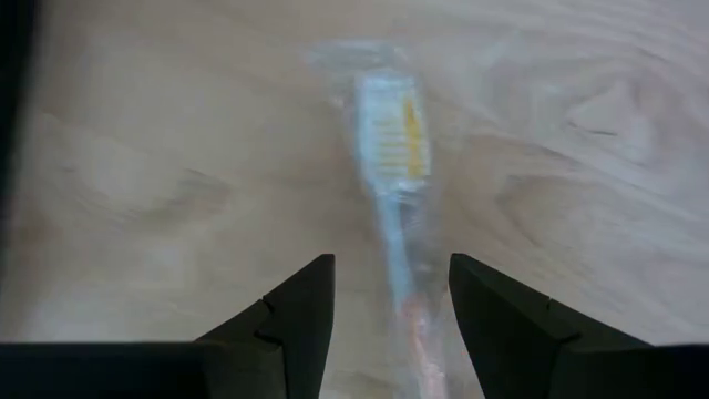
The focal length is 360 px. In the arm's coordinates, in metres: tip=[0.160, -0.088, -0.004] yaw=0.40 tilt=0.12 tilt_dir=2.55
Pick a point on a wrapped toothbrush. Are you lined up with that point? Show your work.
Wrapped toothbrush: pixel (393, 188)
Going straight down, the gripper lands at: (389, 253)
Error right in the picture ≈ 0.000 m
Error up in the picture ≈ 0.022 m
Picture right, in the arm's axes = (cos(yaw), sin(yaw)) = (cos(0.40), sin(0.40)) = (0.921, 0.389)
Picture up, in the arm's axes = (-sin(yaw), cos(yaw)) = (-0.389, 0.921)
Move = error right × picture right + error up × picture up = 0.000 × (0.921, 0.389) + 0.022 × (-0.389, 0.921) = (-0.009, 0.020) m
Goal = tip + move = (0.160, -0.088) + (-0.009, 0.020) = (0.151, -0.068) m
Distance to move = √((-0.009)² + 0.020²) = 0.022 m
Lined up (within 0.02 m)? 0.022 ≥ 0.02, so no
